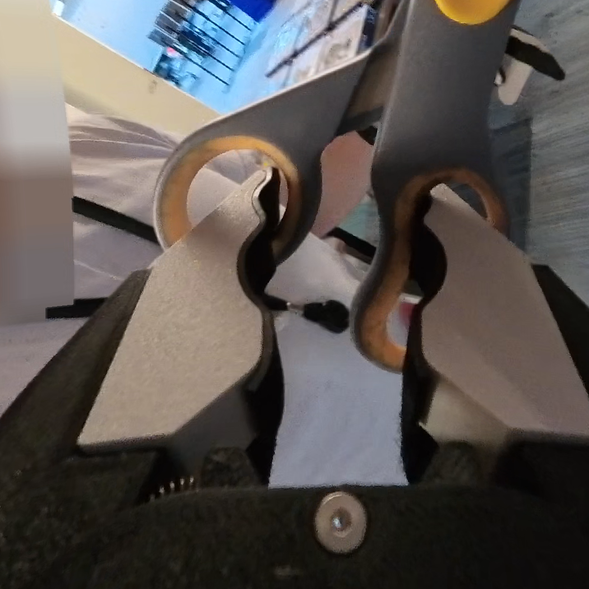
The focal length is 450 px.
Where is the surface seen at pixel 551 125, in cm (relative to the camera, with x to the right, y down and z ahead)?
(98.4, -64.2, 152.1)

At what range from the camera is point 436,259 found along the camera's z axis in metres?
0.095

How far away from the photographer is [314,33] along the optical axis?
171.7cm

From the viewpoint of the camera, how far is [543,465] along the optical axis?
0.061 metres

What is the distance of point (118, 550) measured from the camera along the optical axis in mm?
57

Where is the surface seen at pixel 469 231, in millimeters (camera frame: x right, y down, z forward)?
(40, -15, 97)

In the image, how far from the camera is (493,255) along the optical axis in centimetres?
9.1

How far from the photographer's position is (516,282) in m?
0.085

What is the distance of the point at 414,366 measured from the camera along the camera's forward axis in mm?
76

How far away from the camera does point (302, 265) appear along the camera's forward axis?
43.1cm

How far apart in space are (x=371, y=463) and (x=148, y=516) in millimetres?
374

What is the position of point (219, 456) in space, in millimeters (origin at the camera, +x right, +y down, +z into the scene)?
(-9, 20, 67)

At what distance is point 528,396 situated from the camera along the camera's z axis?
0.068m
